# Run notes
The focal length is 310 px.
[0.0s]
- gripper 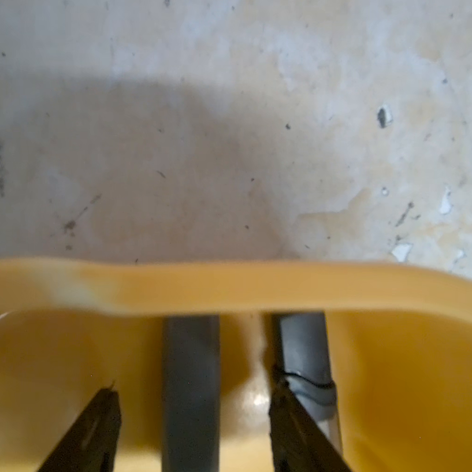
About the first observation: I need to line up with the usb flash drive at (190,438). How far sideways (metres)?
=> 0.003 meters left.
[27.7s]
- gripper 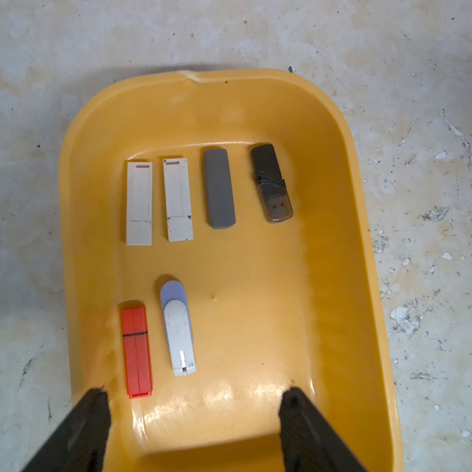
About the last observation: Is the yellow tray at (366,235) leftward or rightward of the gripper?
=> Right.
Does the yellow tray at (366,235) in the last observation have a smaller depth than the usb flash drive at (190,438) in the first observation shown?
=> No.
